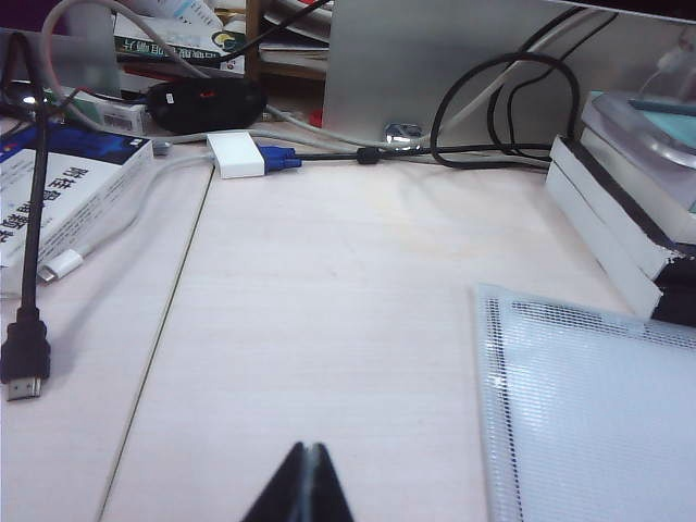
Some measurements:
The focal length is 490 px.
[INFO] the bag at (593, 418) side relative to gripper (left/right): right
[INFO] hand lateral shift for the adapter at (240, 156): 9.6 cm to the left
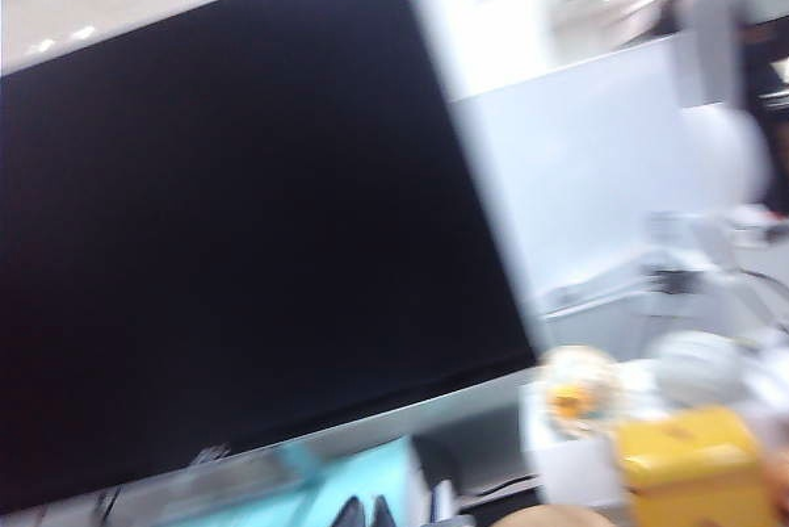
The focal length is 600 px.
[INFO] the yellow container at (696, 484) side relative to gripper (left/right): right
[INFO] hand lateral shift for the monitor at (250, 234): 12.1 cm to the left
